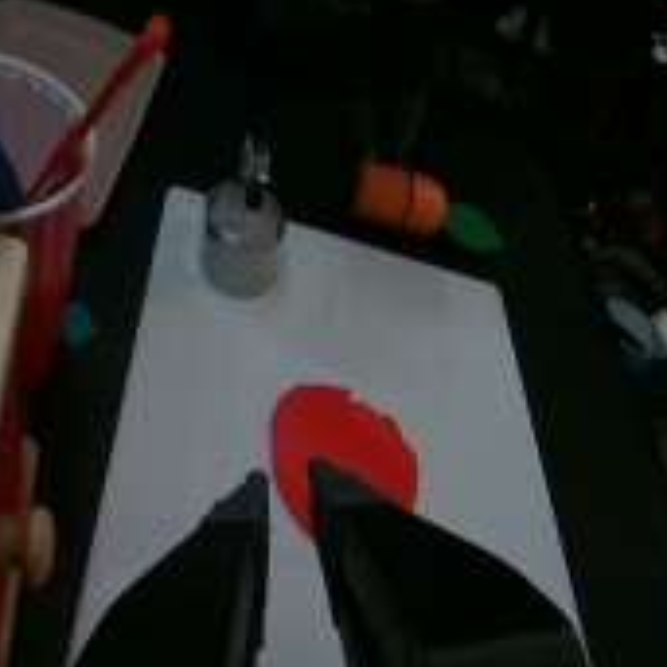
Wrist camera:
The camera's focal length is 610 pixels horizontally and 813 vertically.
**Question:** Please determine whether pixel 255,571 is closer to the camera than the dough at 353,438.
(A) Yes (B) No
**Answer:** A

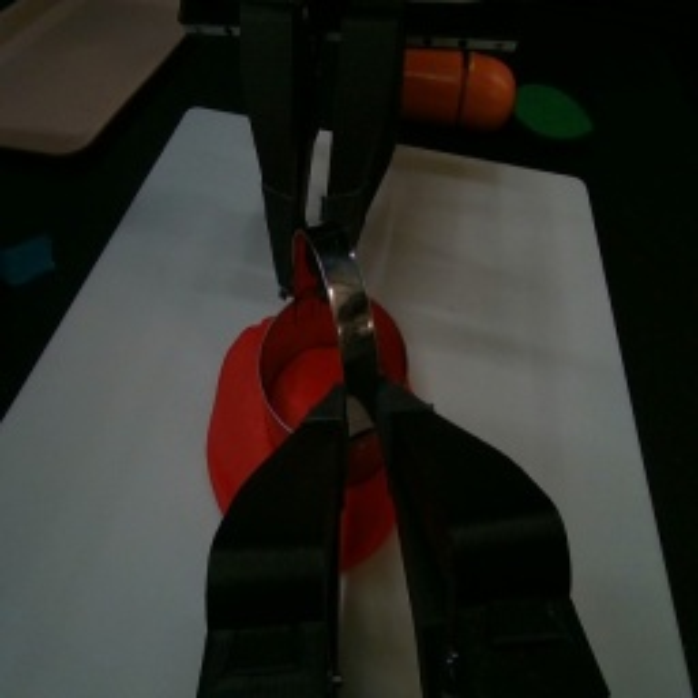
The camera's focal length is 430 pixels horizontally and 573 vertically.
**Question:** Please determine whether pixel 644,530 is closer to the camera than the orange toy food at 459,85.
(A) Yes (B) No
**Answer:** A

